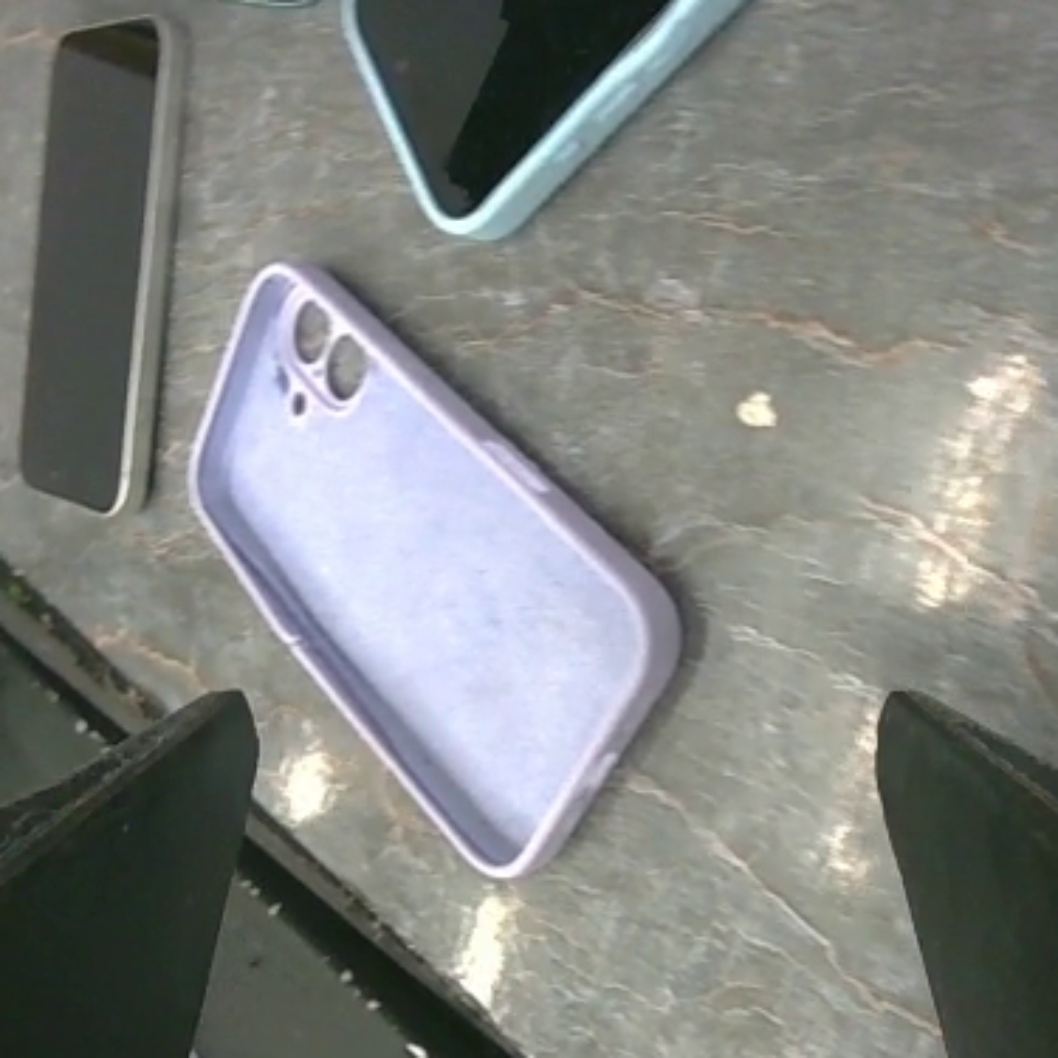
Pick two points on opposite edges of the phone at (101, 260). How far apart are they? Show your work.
True size ≈ 14.4 cm
Opposite edges: (80, 504), (123, 24)
Apparent size = √((123 − 80)² + (504 − 24)²) = 482 px
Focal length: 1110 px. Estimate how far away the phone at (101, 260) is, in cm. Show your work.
Distance = focal length × true size ÷ apparent size = 1110 × 14.4 ÷ 482 = 33.2 cm
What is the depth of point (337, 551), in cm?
27.5
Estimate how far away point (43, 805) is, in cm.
10.3
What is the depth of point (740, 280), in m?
0.200
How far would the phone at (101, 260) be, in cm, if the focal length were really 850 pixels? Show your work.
Distance = focal length × true size ÷ apparent size = 850 × 14.4 ÷ 482 = 25.4 cm
